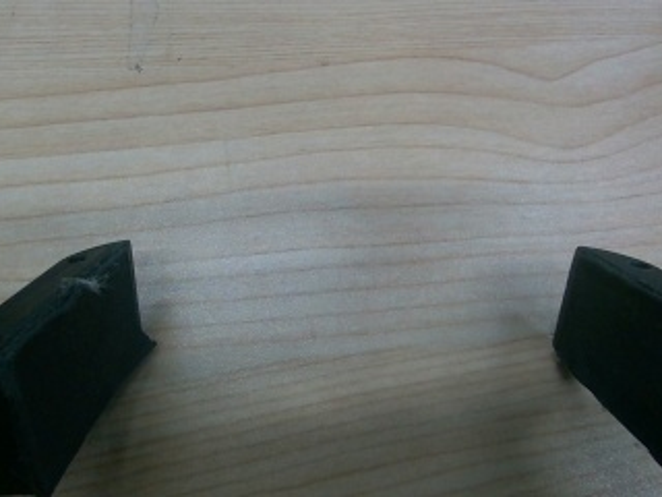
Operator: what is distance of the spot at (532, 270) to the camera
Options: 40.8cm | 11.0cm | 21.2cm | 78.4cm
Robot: 11.0cm
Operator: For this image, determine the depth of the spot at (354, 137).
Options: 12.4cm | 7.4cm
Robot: 12.4cm
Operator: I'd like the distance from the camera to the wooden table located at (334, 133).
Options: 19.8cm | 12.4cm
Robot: 12.4cm
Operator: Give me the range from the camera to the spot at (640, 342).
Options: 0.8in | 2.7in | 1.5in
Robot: 2.7in
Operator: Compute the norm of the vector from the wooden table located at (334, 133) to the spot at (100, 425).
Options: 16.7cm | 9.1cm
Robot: 9.1cm
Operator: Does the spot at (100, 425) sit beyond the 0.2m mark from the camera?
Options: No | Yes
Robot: No
